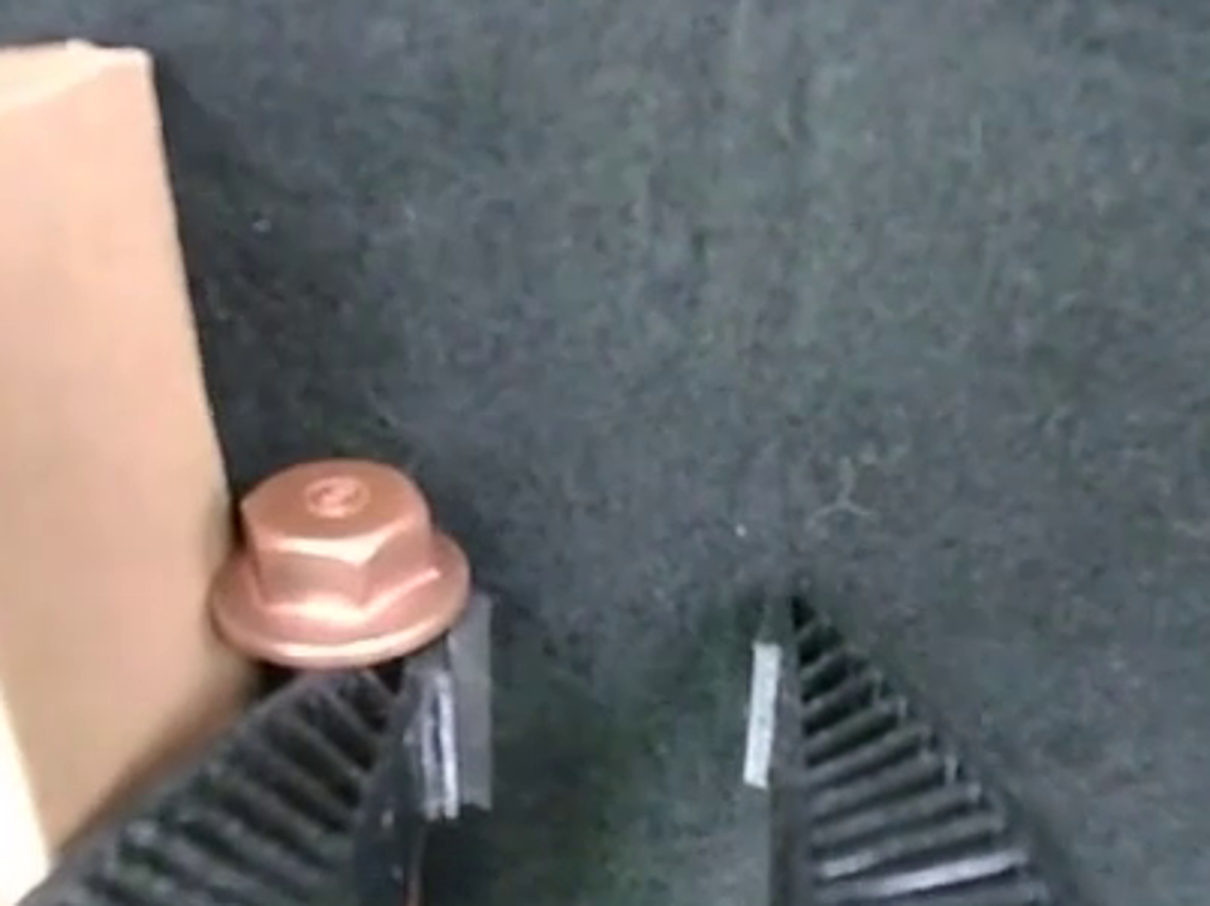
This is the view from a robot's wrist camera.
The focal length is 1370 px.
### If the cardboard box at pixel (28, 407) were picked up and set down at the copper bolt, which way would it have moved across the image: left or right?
right

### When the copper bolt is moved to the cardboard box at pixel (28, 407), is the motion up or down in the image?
up

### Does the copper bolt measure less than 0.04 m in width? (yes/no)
yes

